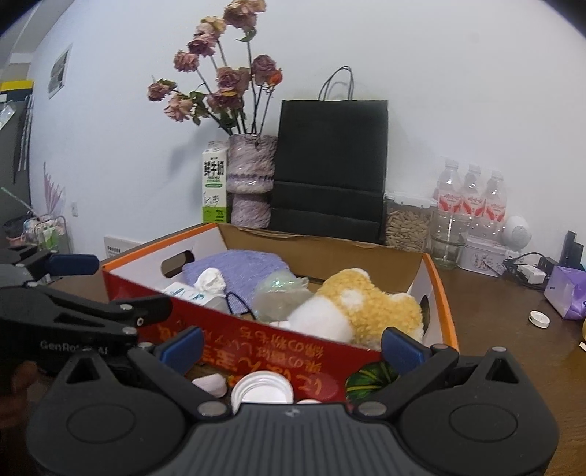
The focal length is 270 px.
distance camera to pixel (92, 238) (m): 1.224
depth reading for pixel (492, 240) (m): 0.511
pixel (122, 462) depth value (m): 0.033
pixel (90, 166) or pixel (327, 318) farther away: pixel (90, 166)
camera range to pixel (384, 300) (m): 0.224
